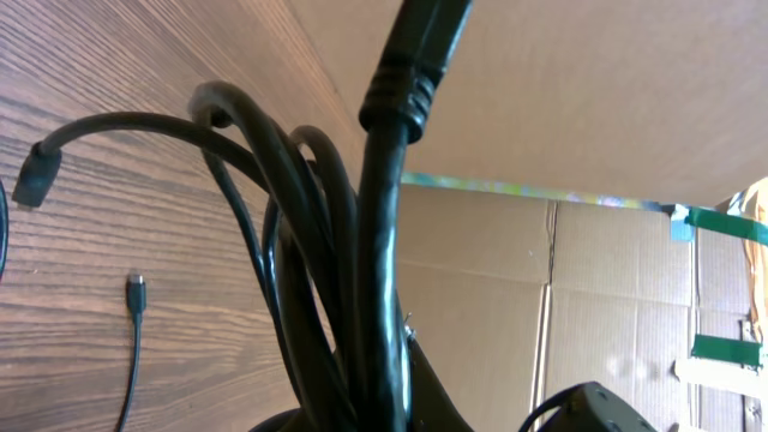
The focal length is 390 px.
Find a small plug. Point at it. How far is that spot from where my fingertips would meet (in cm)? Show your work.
Where the fingertips would meet: pixel (381, 354), depth ~ 9.5 cm
Small plug: pixel (41, 166), depth ~ 23.1 cm
Ahead = object depth - fingertip depth = 23.1 - 9.5 = 13.6 cm
Right of the fingertips ~ -20.5 cm
Down from the fingertips ~ -6.4 cm
Total distance = sqrt(ahead**2 + right**2 + down**2) = sqrt(13.6**2 + (-20.5)**2 + (-6.4)**2) = 25.4 cm
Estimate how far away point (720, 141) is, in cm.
60.4
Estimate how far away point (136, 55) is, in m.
0.287
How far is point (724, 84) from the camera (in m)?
0.491
